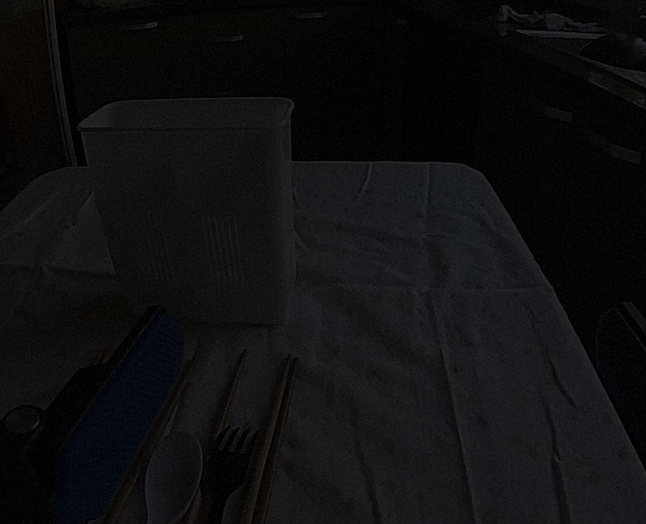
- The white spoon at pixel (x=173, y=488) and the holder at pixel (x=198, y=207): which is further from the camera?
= holder
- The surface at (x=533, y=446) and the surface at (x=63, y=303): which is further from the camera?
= surface at (x=63, y=303)
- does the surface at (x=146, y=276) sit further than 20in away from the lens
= nope
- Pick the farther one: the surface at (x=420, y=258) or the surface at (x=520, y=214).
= surface at (x=520, y=214)
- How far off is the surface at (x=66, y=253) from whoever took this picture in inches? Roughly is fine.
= 18
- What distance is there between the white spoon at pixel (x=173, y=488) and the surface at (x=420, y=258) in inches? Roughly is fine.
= 11
